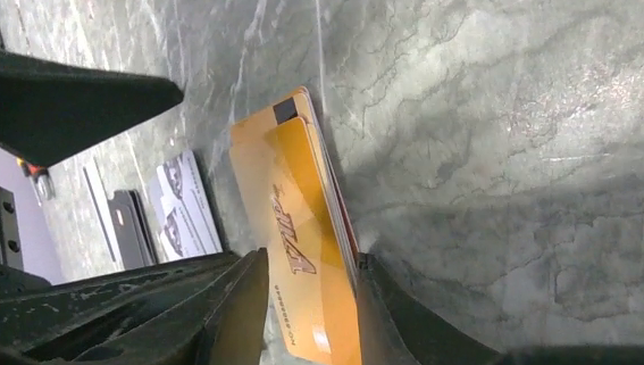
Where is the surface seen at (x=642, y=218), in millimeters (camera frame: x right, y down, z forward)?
(58, 7, 87)

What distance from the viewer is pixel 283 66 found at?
16.2 centimetres

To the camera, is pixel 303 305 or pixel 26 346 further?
pixel 303 305

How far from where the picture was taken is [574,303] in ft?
0.330

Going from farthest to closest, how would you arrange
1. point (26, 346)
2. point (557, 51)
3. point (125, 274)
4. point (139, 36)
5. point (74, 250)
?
point (74, 250) > point (139, 36) > point (125, 274) > point (26, 346) > point (557, 51)

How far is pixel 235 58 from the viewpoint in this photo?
18.4 cm

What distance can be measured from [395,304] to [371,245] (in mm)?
50

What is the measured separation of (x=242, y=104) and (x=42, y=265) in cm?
68.1

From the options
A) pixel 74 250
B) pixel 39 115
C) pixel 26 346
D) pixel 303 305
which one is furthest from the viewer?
pixel 74 250

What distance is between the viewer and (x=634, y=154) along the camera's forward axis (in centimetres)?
8.5

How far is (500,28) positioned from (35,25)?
460mm

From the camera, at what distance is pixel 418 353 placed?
0.238 ft

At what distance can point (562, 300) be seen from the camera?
0.336 feet

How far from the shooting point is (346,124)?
0.144 metres

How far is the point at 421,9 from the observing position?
0.374 ft

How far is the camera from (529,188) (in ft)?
0.337

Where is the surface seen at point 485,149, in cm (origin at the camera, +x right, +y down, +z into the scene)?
(3.6, -0.7, 10.9)

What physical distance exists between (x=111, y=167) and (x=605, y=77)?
33.8 cm

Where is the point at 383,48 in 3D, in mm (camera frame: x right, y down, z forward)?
(16, -34, 126)

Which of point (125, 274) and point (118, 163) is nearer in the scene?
point (125, 274)

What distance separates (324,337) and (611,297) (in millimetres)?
104

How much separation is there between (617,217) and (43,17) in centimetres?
44.7

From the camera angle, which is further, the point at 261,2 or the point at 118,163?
the point at 118,163
